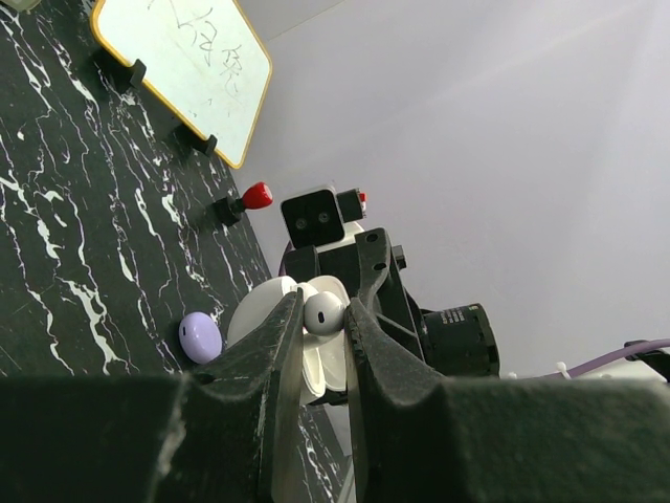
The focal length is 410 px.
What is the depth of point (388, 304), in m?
0.249
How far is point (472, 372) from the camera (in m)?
0.308
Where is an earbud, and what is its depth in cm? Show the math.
Location: (325, 308)
Endpoints: (324, 291), (324, 335)
Apparent size = 335 - 291 = 44 px
Physical size ≈ 1.5 cm
Depth = focal length × physical size / apparent size = 410 × 1.5 / 44 = 14.0 cm
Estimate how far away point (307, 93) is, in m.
0.733
